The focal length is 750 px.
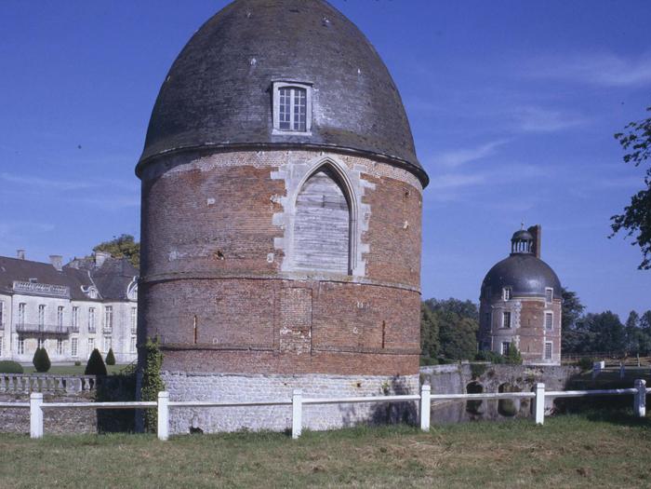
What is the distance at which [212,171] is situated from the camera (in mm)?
17093

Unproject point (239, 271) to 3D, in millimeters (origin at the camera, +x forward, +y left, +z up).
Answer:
(16704, 1917, -601)

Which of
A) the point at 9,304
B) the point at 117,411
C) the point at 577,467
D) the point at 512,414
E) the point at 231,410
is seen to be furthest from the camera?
the point at 9,304

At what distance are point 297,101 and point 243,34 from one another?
7.46 ft

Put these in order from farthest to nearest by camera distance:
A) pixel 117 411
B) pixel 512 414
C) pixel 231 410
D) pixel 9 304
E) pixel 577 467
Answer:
pixel 9 304, pixel 512 414, pixel 117 411, pixel 231 410, pixel 577 467

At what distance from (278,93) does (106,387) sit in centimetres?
994

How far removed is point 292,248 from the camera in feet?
54.8

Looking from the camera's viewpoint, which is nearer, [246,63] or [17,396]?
[246,63]

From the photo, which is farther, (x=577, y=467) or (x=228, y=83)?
(x=228, y=83)

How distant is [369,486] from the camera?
8.19m

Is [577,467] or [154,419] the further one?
[154,419]

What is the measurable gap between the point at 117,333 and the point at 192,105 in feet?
142

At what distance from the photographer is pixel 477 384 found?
44215 mm

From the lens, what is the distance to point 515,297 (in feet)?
175

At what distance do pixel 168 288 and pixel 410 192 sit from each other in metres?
6.30

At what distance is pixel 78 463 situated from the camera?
9329 mm

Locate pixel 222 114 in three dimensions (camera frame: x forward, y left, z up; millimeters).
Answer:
(17135, 2348, 2977)

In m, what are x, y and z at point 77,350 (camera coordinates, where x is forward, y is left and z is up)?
(56.59, 18.62, -7.97)

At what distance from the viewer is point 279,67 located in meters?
17.2

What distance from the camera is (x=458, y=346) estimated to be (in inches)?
2513

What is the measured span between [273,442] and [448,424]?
10.1ft

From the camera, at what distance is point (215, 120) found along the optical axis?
675 inches

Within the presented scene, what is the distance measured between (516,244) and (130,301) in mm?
29571
